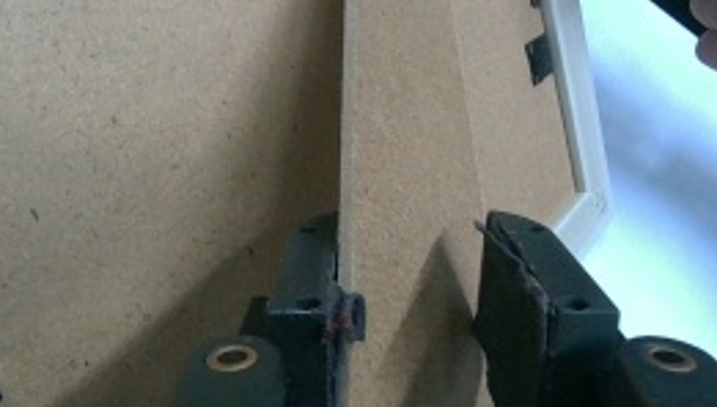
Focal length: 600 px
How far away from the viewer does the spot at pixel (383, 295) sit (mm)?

89 millimetres

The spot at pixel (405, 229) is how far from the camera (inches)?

4.0 inches

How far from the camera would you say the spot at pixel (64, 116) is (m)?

0.119 metres

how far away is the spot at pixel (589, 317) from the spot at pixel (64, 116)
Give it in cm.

10.4 centimetres

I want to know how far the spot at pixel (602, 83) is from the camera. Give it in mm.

345 millimetres

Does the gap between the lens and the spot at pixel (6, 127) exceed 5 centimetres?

yes

